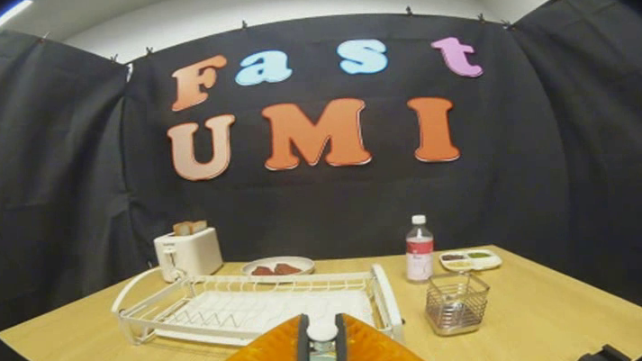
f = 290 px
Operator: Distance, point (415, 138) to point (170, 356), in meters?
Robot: ~0.910m
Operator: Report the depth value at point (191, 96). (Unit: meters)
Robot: ~1.011m
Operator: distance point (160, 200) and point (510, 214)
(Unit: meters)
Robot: ~1.264m
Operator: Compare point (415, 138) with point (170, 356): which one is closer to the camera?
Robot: point (170, 356)
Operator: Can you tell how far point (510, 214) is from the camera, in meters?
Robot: ~0.854m
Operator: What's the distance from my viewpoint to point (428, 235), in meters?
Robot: ~0.594m
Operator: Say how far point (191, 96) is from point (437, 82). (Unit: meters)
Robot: ~0.887m
